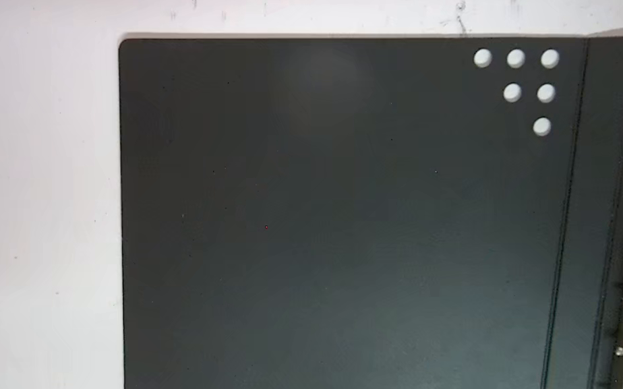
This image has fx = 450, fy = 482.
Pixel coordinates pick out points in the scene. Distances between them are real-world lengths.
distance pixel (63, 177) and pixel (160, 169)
around 2.5in

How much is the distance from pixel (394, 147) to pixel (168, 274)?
around 5.6in

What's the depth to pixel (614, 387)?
around 9.7in

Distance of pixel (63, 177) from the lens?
around 10.0in

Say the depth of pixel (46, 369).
around 10.5in

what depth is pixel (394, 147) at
around 9.5in

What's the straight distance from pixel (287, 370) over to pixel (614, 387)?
around 6.5in

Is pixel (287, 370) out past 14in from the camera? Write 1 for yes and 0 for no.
0

